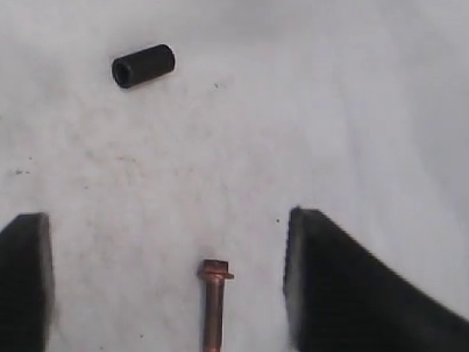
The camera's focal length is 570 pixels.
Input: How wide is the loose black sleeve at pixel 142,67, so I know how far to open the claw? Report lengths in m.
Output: 0.016
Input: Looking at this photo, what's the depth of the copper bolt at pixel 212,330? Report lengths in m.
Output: 0.306
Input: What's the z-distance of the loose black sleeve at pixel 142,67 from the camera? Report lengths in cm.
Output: 30.9
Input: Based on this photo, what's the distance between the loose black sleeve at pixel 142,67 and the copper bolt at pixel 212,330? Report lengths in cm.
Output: 14.5
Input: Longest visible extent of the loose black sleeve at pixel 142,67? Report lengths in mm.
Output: 37
